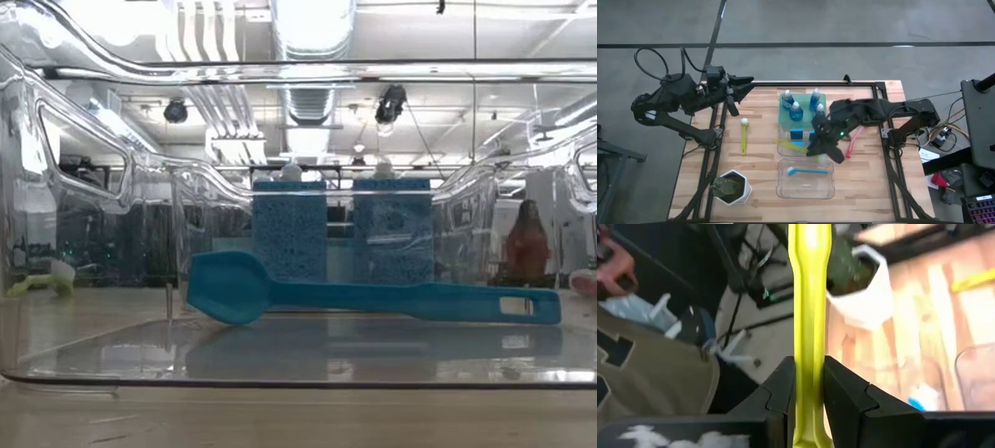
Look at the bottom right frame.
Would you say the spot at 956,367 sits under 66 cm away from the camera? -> yes
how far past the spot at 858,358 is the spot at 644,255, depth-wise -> around 169.9 cm
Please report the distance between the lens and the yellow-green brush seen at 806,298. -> around 10.2 cm
